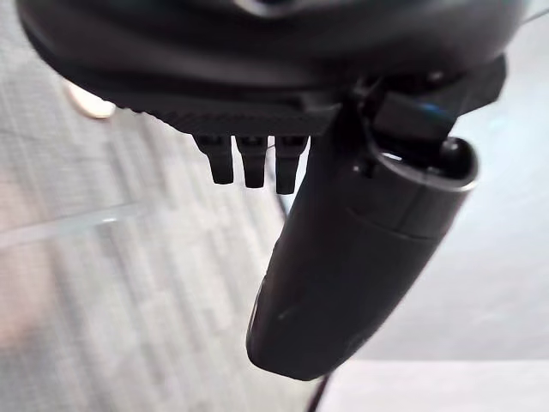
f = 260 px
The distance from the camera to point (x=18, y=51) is 58 cm.
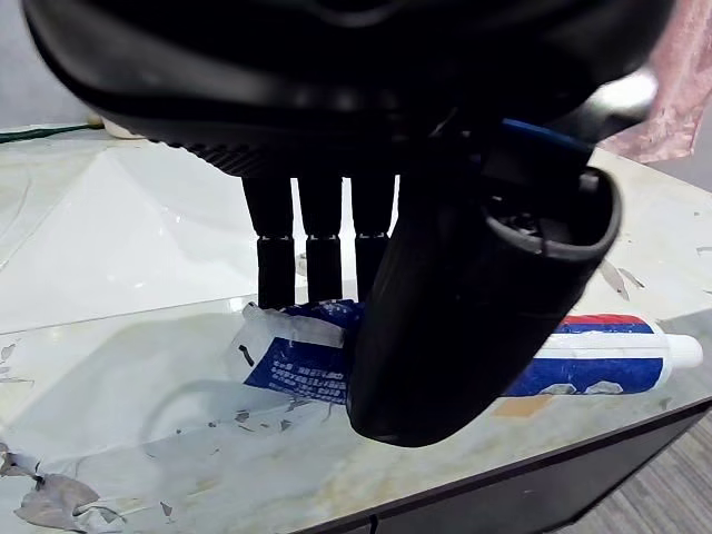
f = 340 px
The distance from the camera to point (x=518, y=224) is 5 cm.
